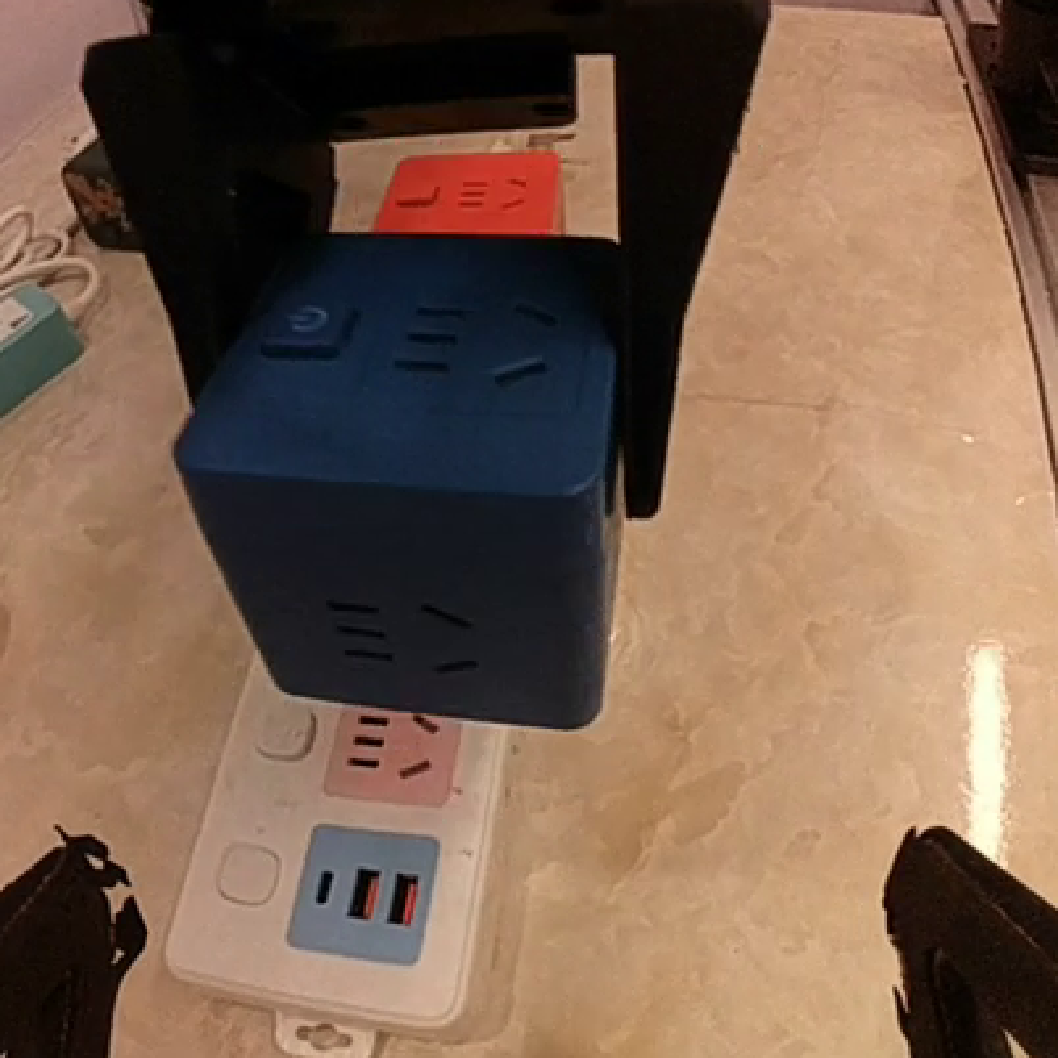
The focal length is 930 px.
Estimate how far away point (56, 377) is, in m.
0.429
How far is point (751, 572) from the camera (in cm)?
28.9
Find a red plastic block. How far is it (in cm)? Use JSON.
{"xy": [488, 196], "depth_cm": 30.1}
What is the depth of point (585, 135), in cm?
50.6
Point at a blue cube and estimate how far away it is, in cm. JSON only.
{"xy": [398, 446], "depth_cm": 11.8}
